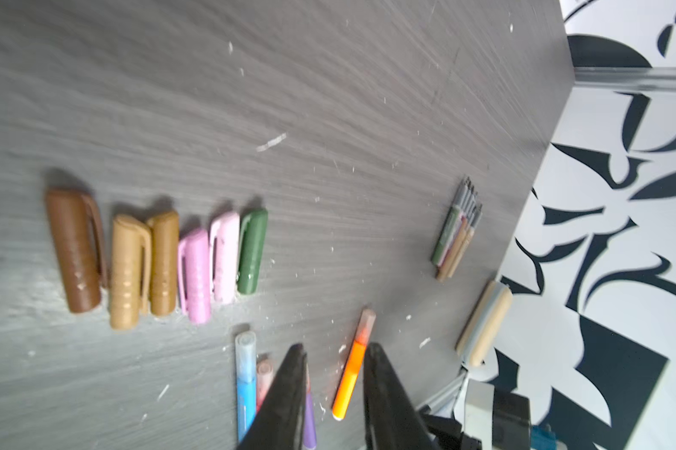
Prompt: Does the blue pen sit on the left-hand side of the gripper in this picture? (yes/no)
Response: Yes

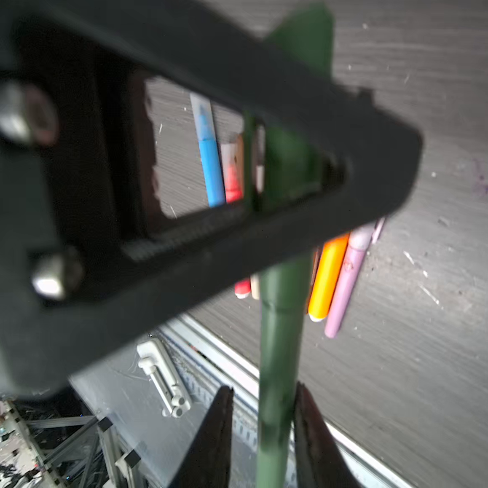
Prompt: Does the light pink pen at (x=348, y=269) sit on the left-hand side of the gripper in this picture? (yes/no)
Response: No

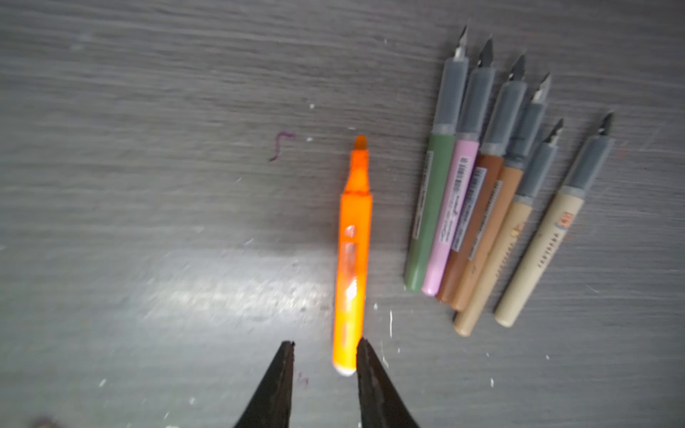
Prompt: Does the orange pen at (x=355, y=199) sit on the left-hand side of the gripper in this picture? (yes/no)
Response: No

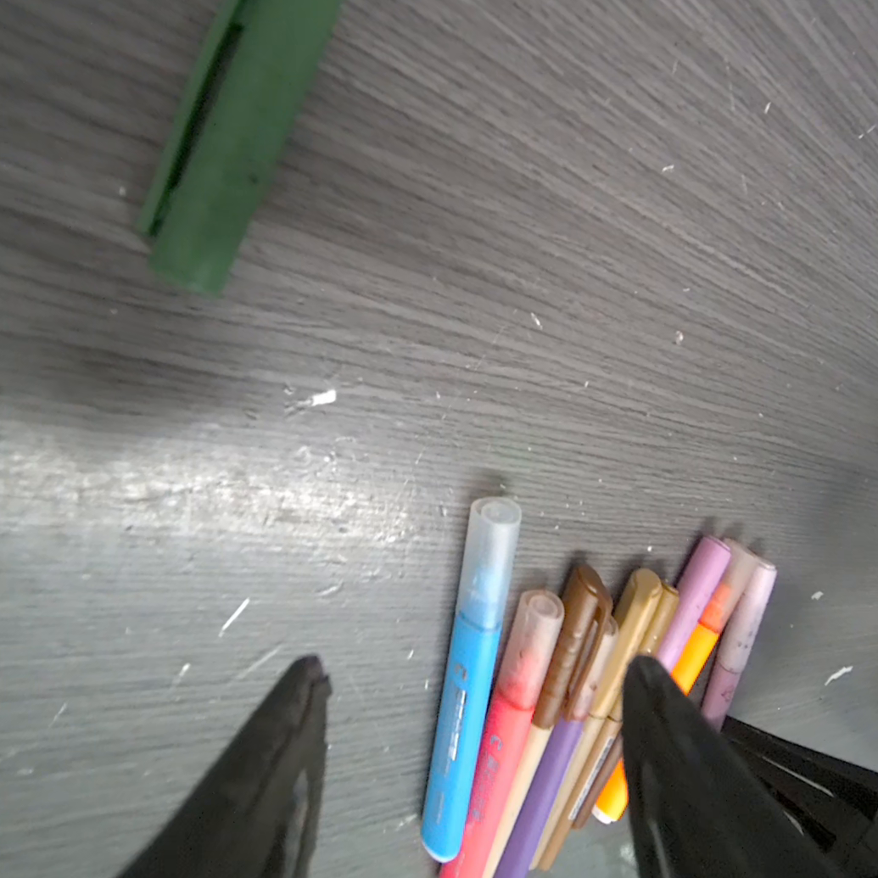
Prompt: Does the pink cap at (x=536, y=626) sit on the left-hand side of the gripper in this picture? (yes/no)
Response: No

